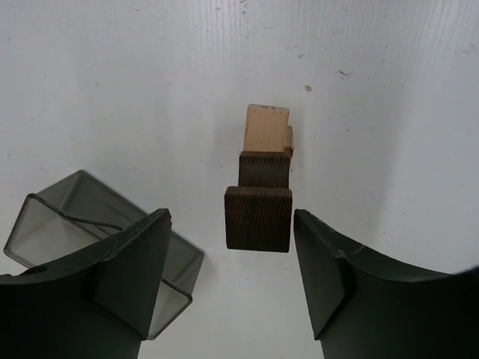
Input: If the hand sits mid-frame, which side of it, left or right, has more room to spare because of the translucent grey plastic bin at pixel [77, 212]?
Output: right
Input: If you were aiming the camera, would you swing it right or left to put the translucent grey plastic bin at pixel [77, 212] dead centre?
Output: left
